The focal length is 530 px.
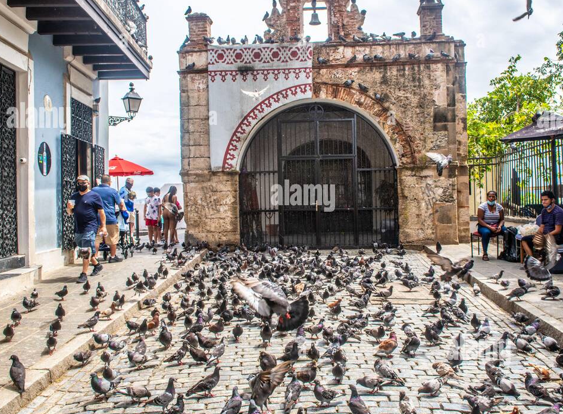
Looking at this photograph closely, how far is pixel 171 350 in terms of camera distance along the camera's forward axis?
239 inches

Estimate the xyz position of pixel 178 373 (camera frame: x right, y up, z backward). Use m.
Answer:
(-1.00, -1.62, -5.18)

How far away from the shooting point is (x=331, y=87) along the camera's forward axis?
15265mm

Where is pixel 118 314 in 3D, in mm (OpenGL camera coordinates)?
(-2186, -1442, -7194)

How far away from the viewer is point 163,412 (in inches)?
157

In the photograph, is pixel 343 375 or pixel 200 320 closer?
pixel 343 375

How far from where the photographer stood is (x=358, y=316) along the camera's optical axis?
22.0 feet

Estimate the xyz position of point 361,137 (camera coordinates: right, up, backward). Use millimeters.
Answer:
(2867, 2494, -19003)

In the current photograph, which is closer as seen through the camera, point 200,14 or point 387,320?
point 387,320

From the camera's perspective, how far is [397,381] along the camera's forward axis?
4635 mm

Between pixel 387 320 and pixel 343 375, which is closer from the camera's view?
pixel 343 375

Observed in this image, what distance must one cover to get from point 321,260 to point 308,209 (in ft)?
11.2

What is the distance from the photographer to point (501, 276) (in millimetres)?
9344

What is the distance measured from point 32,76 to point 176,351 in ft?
21.8

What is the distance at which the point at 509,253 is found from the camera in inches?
453

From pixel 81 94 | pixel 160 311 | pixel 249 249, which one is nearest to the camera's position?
pixel 160 311

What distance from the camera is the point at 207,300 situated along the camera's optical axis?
8661mm

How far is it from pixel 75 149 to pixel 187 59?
5249 mm

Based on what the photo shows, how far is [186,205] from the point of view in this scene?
15.8m

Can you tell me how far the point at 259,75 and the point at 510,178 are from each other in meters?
7.47

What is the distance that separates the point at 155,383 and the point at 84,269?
18.0 feet

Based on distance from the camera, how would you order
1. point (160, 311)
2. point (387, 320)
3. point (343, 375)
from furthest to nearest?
1. point (160, 311)
2. point (387, 320)
3. point (343, 375)

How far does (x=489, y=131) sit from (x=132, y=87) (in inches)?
646
